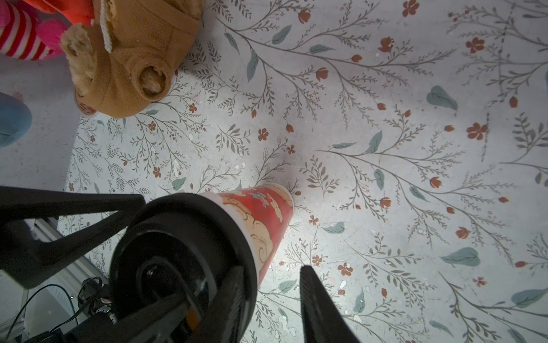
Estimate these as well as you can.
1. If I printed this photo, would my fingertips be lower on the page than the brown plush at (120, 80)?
yes
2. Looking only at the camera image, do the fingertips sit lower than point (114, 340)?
no
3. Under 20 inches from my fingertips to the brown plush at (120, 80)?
yes
